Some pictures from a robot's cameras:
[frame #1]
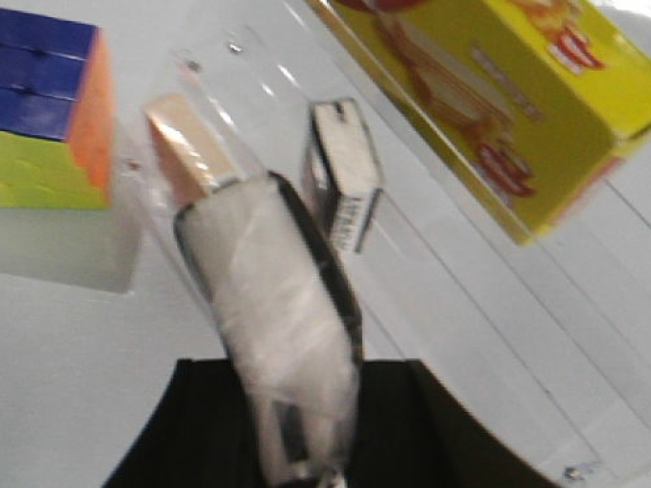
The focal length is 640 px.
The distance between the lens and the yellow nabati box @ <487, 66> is 268 millimetres.
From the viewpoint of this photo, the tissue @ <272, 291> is 108 millimetres away.
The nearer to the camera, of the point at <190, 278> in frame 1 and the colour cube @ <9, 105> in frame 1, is the colour cube @ <9, 105> in frame 1.
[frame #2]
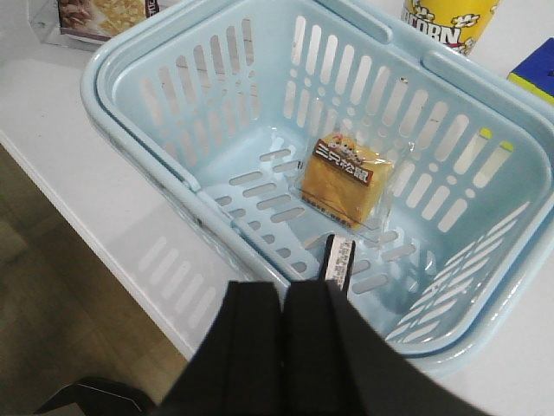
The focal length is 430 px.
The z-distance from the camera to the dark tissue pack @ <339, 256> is 371 millimetres.
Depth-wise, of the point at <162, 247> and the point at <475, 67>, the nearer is the point at <475, 67>.
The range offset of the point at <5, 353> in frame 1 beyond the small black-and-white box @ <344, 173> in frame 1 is 79 millimetres.
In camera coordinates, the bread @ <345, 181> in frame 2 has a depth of 406 millimetres.
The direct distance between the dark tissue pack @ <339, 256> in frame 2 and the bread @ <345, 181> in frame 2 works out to 76 millimetres.
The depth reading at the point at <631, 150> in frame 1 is 252 millimetres.
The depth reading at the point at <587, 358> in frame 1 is 458 millimetres.
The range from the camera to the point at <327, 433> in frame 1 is 102 millimetres.
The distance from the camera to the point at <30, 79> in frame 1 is 369 millimetres.
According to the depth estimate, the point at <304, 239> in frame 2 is 440 millimetres from the camera.
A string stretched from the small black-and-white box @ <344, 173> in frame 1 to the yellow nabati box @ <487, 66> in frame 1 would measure 81 millimetres.
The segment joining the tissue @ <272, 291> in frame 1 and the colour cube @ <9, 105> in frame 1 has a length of 316 millimetres.
